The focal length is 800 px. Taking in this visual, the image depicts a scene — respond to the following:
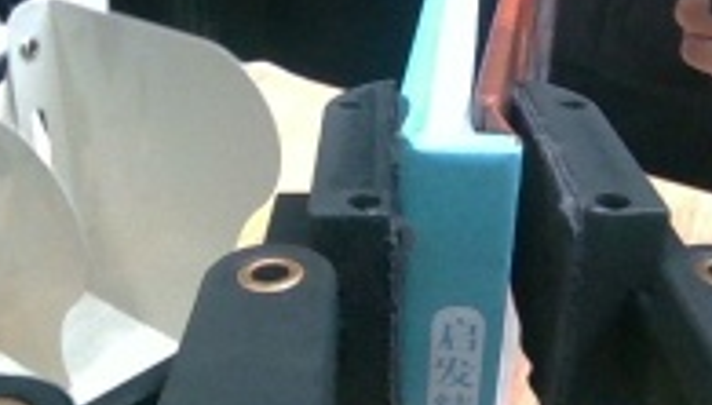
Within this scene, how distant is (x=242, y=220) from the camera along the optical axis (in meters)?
0.352

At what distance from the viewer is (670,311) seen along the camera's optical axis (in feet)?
0.228

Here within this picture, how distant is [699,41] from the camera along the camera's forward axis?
1.119ft

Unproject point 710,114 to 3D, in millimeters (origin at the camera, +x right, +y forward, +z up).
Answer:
(539, 1180, 134)

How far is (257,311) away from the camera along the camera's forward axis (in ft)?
0.220

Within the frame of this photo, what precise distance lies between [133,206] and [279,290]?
338mm

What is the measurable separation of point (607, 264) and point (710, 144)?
1.245 metres

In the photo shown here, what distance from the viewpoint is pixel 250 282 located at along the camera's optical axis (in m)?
0.072

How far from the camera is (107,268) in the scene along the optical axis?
0.429 metres

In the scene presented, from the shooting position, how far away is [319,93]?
2.233 feet

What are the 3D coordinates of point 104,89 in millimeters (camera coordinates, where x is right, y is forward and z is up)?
(-116, 368, 53)

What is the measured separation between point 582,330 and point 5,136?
0.270m

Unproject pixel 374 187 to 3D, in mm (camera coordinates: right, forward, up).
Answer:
(2, 82, 2)

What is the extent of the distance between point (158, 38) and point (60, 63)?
71 millimetres

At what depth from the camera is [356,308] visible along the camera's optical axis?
0.081 meters

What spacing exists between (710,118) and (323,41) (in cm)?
80.1

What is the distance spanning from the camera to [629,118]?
125.7 centimetres

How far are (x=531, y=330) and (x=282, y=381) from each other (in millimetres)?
36
